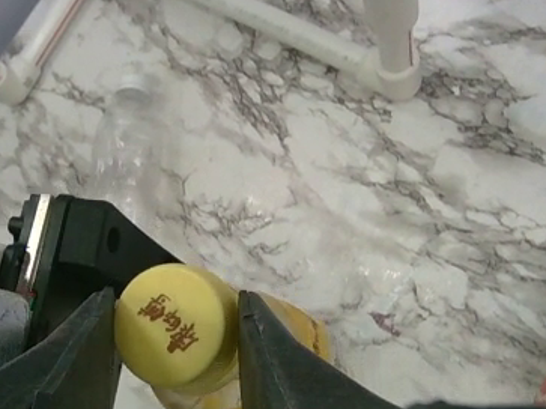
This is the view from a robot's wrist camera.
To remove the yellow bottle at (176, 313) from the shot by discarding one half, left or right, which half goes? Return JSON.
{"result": "left"}

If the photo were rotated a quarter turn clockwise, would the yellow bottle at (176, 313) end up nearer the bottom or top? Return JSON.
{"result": "top"}

